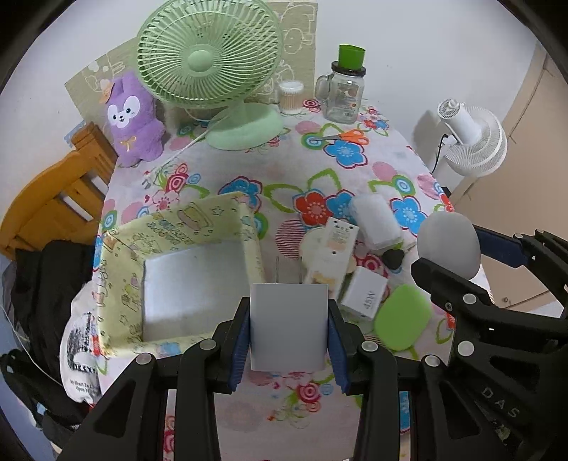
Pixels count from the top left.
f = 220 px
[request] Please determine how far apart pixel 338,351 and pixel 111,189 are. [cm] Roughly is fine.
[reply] 55 centimetres
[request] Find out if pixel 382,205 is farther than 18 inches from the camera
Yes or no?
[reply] no
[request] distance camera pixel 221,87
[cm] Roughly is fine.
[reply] 24 centimetres
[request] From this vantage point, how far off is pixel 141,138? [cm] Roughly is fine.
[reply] 35 centimetres
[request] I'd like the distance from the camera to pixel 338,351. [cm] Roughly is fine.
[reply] 8 centimetres
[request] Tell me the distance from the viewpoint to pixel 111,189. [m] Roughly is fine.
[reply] 0.38 metres
